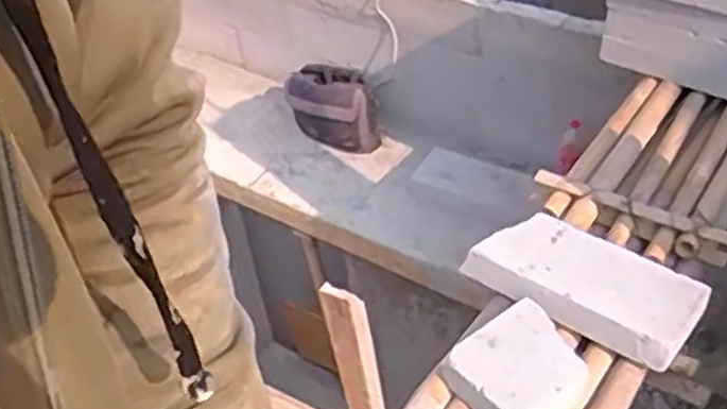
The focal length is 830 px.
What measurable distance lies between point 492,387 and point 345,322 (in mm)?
302

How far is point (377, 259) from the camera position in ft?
9.04

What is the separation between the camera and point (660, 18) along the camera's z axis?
2000 mm

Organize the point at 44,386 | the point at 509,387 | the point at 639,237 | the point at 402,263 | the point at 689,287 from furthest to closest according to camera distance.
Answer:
the point at 402,263 → the point at 639,237 → the point at 689,287 → the point at 509,387 → the point at 44,386

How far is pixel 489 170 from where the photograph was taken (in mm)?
2958

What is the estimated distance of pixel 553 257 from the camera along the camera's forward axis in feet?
5.44

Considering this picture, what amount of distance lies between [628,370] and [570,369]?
5.84 inches

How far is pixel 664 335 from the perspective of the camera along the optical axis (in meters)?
1.48

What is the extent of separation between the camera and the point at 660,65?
211.2 cm

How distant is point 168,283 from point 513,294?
134.2 cm

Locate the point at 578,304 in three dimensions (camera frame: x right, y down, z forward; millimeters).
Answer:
(409, 190, 1551)

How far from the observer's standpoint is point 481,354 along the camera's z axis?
1509 millimetres

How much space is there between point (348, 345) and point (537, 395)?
0.34 meters

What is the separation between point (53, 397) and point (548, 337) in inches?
54.17

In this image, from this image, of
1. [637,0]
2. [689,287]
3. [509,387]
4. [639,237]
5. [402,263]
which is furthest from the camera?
[402,263]

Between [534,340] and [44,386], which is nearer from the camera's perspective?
[44,386]

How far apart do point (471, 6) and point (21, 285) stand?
8.989 feet

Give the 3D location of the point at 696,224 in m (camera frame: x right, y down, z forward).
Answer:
(0.693, 0.042, 1.690)

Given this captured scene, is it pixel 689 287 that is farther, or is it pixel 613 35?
pixel 613 35

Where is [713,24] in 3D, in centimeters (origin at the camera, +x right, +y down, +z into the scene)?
(86.8, -44.4, 201.5)

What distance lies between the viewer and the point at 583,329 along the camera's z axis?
5.090ft

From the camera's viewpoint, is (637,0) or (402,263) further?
(402,263)

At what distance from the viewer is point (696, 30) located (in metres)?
2.05
